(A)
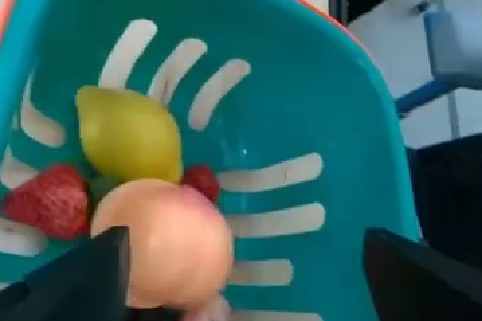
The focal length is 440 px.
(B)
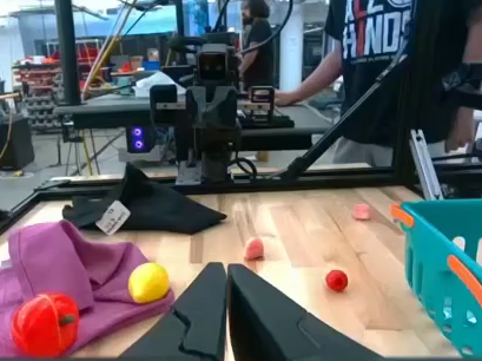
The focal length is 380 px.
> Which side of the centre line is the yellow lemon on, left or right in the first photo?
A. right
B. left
B. left
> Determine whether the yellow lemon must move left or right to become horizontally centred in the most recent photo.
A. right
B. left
A. right
